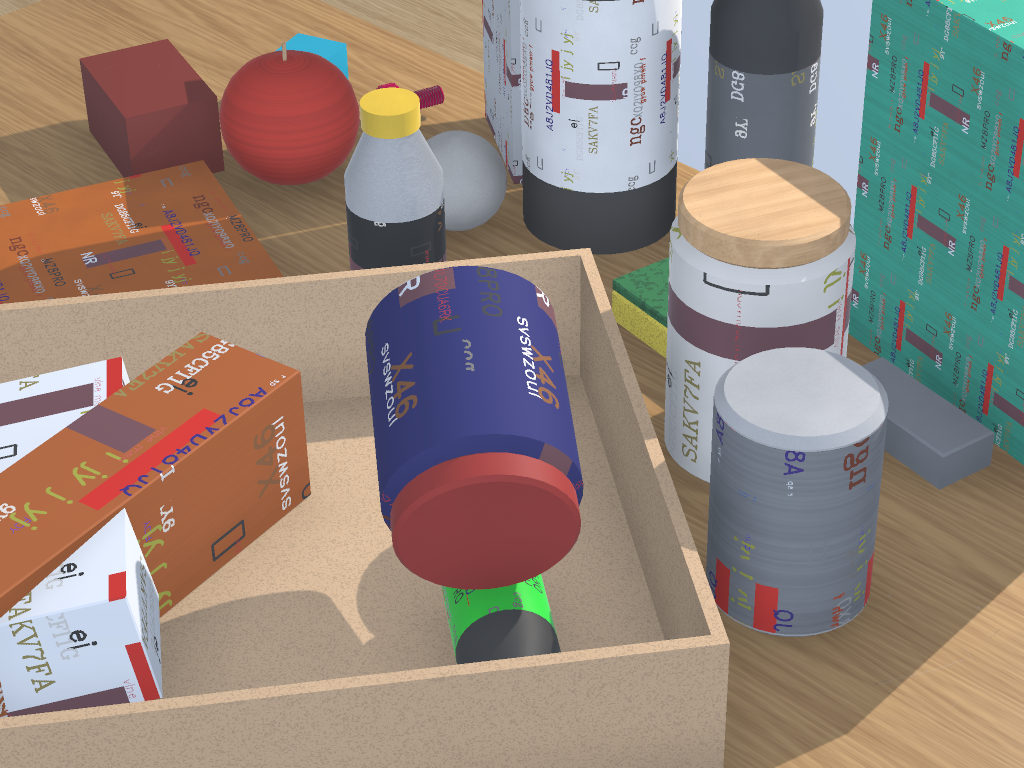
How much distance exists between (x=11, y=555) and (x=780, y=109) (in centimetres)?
49.3

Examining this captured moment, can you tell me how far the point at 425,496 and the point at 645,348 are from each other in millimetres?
309

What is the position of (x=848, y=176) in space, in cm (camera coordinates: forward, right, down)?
(171.5, 26.0, -16.0)

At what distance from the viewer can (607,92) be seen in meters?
1.19

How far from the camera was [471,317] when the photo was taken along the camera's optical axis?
3.052ft

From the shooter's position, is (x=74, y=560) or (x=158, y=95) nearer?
(x=74, y=560)

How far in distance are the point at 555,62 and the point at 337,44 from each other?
24.6cm

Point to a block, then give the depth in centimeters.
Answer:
(151, 109), 129.3 centimeters

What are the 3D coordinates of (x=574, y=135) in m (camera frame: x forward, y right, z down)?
(1.207, 0.034, -0.135)

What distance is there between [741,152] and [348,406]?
0.854 feet

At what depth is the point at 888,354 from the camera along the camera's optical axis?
1.15m

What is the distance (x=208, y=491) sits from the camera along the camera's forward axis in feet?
3.26

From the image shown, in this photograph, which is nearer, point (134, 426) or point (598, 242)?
point (134, 426)

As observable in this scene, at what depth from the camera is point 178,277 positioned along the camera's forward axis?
120.1cm

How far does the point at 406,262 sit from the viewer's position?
1.13 metres

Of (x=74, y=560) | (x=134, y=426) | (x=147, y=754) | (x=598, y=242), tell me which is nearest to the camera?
(x=147, y=754)

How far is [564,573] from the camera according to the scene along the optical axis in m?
1.01

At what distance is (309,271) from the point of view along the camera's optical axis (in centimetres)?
123.8

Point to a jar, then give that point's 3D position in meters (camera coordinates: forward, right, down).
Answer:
(473, 428), at (0.892, -0.015, 0.018)
